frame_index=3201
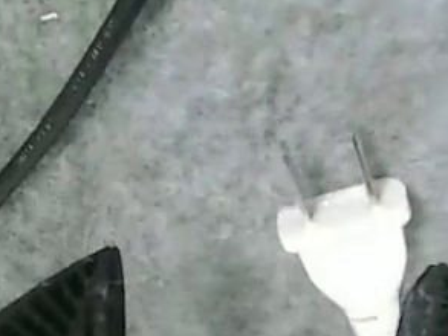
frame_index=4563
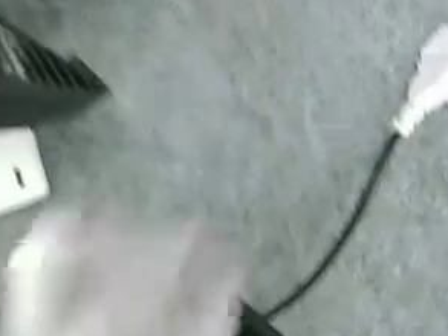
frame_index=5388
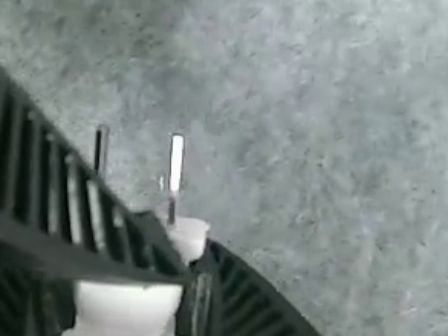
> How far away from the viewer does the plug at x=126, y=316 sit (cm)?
about 11.4 cm
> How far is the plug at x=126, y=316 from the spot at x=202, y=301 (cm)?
about 1.3 cm
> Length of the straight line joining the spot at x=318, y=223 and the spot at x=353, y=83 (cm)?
about 5.0 cm
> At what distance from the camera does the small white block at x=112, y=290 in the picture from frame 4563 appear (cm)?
about 10.6 cm
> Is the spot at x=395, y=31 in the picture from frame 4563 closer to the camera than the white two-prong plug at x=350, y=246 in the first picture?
no
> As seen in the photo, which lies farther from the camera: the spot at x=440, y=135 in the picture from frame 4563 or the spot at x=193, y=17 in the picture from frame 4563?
the spot at x=440, y=135 in the picture from frame 4563
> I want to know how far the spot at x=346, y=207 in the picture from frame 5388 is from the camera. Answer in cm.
about 24.6 cm
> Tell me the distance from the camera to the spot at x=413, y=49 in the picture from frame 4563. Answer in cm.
about 32.6 cm
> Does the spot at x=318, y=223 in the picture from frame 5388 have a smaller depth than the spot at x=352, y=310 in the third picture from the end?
no
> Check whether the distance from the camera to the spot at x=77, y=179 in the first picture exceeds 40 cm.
no
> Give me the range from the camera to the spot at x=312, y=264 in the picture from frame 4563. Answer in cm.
about 31.0 cm
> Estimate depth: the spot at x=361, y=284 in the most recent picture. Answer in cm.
about 25.9 cm
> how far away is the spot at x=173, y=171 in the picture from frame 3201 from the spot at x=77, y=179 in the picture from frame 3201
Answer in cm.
about 2.2 cm
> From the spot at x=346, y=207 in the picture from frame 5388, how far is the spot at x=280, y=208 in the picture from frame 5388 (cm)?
about 2.5 cm
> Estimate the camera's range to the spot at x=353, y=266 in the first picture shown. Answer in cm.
about 14.2 cm
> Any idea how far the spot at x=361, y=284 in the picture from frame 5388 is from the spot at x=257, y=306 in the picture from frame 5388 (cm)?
about 15.9 cm
